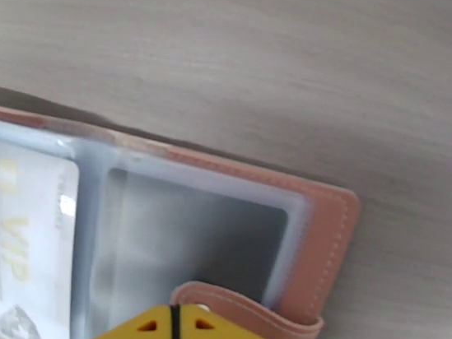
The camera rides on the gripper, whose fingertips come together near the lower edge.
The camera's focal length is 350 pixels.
Q1. Find the left/right offset of the white card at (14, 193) relative to the tips of the gripper.
Options: 6.2 centimetres left | 6.2 centimetres right
A1. 6.2 centimetres left

Q2. my fingertips and the card holder at (248, 242), less than 1 centimetre apart?
Options: Yes | No
A2. No

Q3. Approach-axis distance from fingertips to the white card, please.
Options: 3.5 centimetres | 6.7 centimetres | 12.7 centimetres | 1.9 centimetres
A3. 3.5 centimetres

